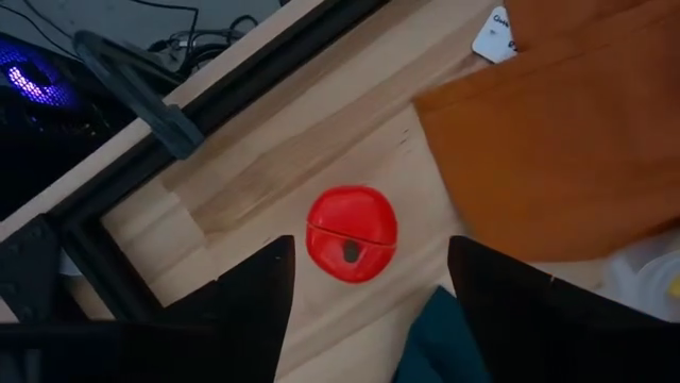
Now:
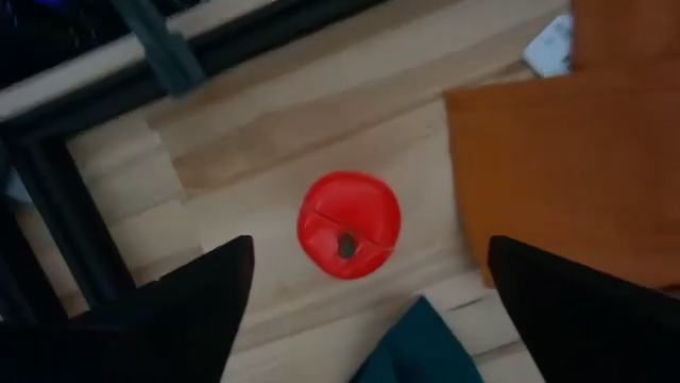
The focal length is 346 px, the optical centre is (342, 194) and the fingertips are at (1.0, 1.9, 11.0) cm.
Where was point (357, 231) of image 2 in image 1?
[358, 236]
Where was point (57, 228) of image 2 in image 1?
[105, 290]
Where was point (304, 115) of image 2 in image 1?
[294, 148]
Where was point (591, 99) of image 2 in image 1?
[542, 72]
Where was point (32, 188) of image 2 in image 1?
[80, 263]
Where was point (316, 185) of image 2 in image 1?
[314, 205]
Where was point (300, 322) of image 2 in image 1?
[335, 334]
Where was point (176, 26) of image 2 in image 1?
[173, 100]
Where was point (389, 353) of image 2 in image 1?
[420, 349]
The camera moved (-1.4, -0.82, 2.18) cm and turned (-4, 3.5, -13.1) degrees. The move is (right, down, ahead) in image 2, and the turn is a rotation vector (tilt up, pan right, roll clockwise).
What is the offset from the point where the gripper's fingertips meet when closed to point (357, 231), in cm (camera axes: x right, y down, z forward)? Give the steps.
Same point in image 1: (358, 236)
Lens distortion: small
With the camera's turn undone = (358, 236) rotated by (4, -3.5, 13.1) degrees = (330, 212)
Shift in x = 330 - 357 = -27 px
Pixels from centre = 330 - 342 = -12 px
Depth = (focal length × move right - pixels from centre × move ahead) / shift = (346 × (-1.4) - (-12) × 2.18) / (-27) = (-484.4 - (-26.16)) / (-27) = -458.24 / (-27) = 17.0 cm
Right of the camera = (x - centre x) × depth / focal length = (357 - 342) × 17.0 / 346 = 0.7 cm
Down from the camera = (y - centre y) × depth / focal length = (231 - 194) × 17.0 / 346 = 1.8 cm
From the fingertips = (right, down, depth) - fingertips = (0.7, 1.8, 17.0) - (1.0, 1.9, 11.0) = (-0.3, -0.1, 6.0) cm
Between the fingers? no
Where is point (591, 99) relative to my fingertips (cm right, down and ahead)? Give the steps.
Same point in image 1: (542, 72)
Lens distortion: small
With the camera's turn undone = (542, 72) rotated by (4, -3.5, 13.1) degrees = (543, 95)
Shift in x = 543 - 591 = -48 px
Pixels from centre = 543 - 342 = 201 px
Depth = (focal length × move right - pixels from centre × move ahead) / shift = (346 × (-1.4) - 201 × 2.18) / (-48) = (-484.4 - 438.18) / (-48) = -922.58 / (-48) = 19.2 cm
Right of the camera ≈ 14.0 cm
Down from the camera ≈ -5.4 cm
From the fingertips = (right, down, depth) - fingertips = (14.0, -5.4, 19.2) - (1.0, 1.9, 11.0) = (13.0, -7.3, 8.2) cm
Between the fingers? no
